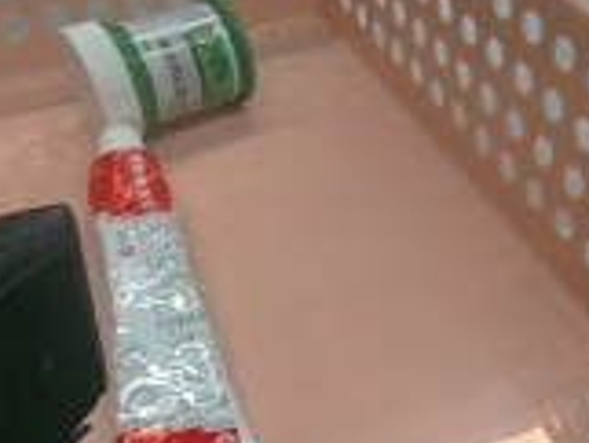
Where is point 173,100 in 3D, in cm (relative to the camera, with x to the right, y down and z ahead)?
(-3.8, -4.0, 28.3)

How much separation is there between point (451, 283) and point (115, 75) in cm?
12.5

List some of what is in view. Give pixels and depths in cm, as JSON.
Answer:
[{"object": "green label", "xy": [162, 64], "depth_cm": 27.8}]

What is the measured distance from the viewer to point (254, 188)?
27.4 cm

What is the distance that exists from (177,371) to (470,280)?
0.292 ft

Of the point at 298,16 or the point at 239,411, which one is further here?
the point at 298,16

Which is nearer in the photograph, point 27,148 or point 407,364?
point 407,364

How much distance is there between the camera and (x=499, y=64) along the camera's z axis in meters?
0.234

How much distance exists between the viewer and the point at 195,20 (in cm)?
28.6

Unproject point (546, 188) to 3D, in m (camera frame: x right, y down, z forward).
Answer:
(0.073, -0.010, 0.223)

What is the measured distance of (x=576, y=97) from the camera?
0.659 ft

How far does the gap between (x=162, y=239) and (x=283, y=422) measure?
6.5 centimetres

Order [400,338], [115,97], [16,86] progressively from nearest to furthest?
[400,338], [115,97], [16,86]

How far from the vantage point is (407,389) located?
0.209m

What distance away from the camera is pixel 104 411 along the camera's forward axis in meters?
0.212

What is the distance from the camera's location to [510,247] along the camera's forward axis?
243 mm

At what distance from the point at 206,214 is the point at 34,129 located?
0.264ft

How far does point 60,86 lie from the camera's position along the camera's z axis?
32.8 centimetres
